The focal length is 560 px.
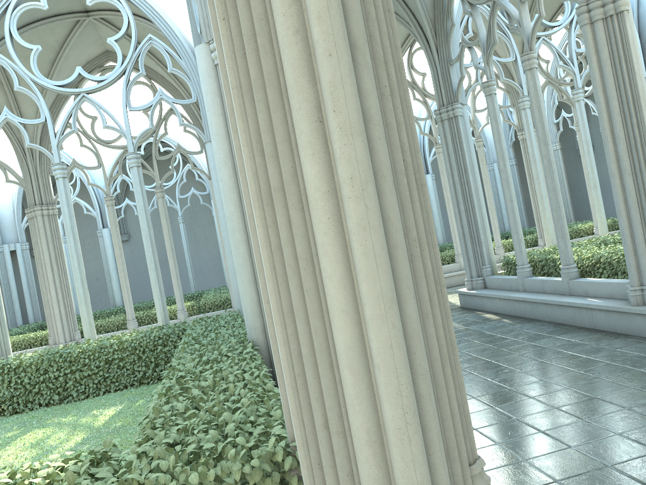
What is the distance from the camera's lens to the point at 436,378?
212cm

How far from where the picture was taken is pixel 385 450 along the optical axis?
197 centimetres

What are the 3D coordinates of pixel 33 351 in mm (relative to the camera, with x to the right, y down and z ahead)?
(-7229, 2714, 13951)

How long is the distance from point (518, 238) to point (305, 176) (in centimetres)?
841

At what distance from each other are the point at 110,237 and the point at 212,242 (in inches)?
233

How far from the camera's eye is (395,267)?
200 cm

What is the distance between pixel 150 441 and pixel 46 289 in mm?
12496

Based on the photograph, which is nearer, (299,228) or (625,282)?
(299,228)

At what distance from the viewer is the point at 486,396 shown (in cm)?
553

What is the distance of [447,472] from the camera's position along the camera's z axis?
204 cm

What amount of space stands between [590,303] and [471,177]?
4.22m

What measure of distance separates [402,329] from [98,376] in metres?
8.14

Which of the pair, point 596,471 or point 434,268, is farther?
point 596,471

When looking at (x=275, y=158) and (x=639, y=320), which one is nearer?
(x=275, y=158)

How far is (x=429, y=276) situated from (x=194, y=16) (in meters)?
9.15

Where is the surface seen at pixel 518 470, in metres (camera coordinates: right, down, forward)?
(1.34, 1.56, 3.84)

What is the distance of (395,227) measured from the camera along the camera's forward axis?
79.4 inches

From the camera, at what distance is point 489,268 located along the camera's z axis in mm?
11028

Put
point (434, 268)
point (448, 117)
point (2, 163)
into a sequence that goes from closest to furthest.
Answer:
point (434, 268), point (448, 117), point (2, 163)

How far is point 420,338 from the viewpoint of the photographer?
2030 mm

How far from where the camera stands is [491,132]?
85.3 feet

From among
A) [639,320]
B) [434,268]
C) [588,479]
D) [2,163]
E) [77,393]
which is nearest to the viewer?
[434,268]

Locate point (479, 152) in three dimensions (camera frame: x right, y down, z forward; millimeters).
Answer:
(4608, -2642, 16444)
